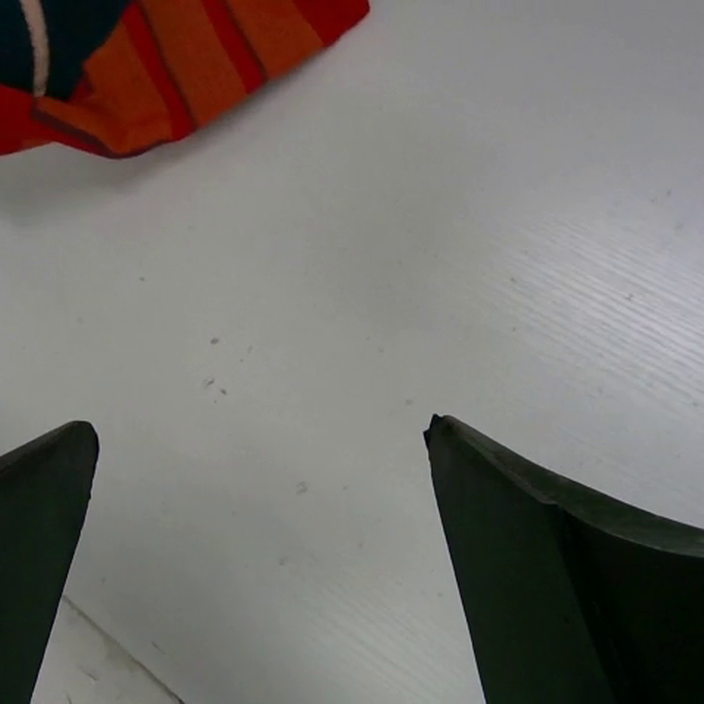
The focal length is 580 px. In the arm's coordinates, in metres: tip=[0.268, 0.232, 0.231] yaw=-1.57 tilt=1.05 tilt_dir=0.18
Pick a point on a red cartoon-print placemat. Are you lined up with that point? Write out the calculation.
Red cartoon-print placemat: at (101, 72)
Spot straight below the gripper: (376, 437)
Error right in the picture ~ -0.148 m
Error up in the picture ~ 0.219 m
Picture right, in the arm's axes = (cos(yaw), sin(yaw)) = (cos(-1.57), sin(-1.57)) = (0.001, -1.000)
Picture up, in the arm's axes = (-sin(yaw), cos(yaw)) = (1.000, 0.001)
Move = error right * picture right + error up * picture up = -0.148 * (0.001, -1.000) + 0.219 * (1.000, 0.001) = (0.219, 0.148) m
New position = tip + move = (0.268, 0.232) + (0.219, 0.148) = (0.487, 0.380) m
Length of the move = sqrt(0.219**2 + 0.148**2) = 0.264 m
Lined up (within 0.02 m)? 0.264 >= 0.02, so no
